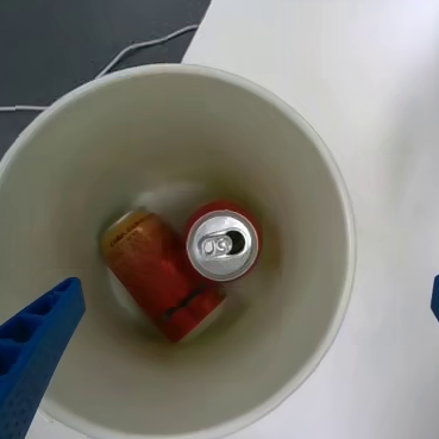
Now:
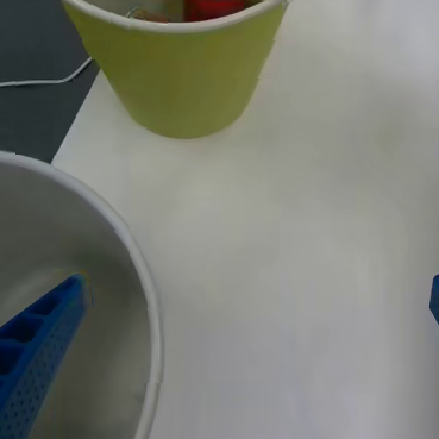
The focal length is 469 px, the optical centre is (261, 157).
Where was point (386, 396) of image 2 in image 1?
out of view
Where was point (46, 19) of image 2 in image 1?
[46, 37]
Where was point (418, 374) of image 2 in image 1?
out of view
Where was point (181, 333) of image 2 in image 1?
out of view
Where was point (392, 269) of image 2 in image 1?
out of view
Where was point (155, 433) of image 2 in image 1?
out of view
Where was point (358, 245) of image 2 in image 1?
out of view
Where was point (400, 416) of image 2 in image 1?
out of view
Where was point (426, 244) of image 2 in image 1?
out of view
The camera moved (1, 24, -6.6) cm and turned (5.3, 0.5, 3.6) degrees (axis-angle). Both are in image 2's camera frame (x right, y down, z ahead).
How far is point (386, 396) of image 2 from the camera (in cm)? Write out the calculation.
In image 1: out of view, so can't triangulate
Depth ≈ 44.3 cm
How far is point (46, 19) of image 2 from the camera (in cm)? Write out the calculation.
In image 1: (46, 37)
Lens distortion: small
Without the rotation = (46, 37) rotated by (-5.3, -0.5, -3.6) degrees = (39, 95)
Shift in y = 95 - 19 = 76 px
Pixels from centre = 95 - 157 = -62 px
Depth = (focal length * move down - pixels from centre * move ahead) / shift = (469 * 24 - (-62) * (-6.6)) / 76 = (11256 - 409.2) / 76 = 10846.8 / 76 = 142.7 cm
